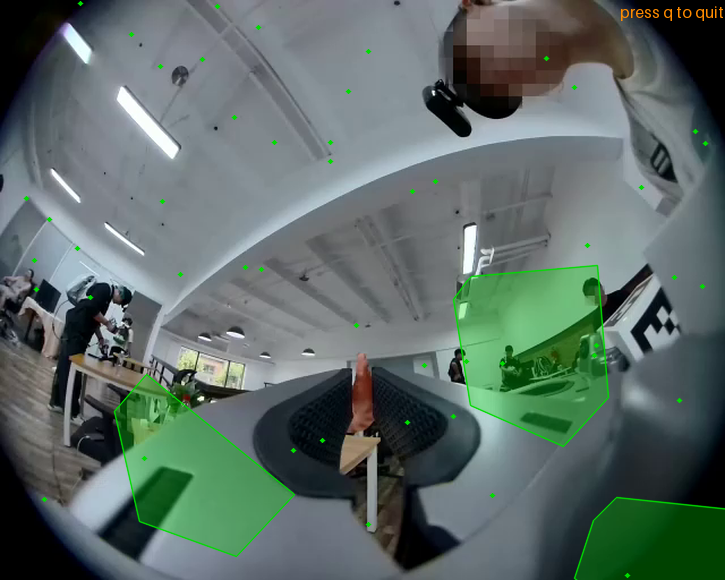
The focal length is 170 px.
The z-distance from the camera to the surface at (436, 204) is 2.47 m.
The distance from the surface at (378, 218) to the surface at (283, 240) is 1.76 m.
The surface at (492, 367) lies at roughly 4.65 m from the camera.
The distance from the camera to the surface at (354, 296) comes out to 5.38 m.
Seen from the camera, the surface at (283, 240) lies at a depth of 1.35 m.
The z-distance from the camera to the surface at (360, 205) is 1.10 m.
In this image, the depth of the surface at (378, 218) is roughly 2.64 m.
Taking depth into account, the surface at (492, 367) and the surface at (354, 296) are 5.29 m apart.
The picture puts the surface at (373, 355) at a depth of 6.40 m.
